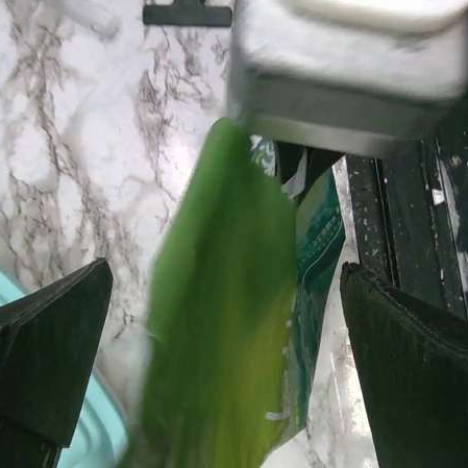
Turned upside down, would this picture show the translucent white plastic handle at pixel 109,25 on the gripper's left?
no
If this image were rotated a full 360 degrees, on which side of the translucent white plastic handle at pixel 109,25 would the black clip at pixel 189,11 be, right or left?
right
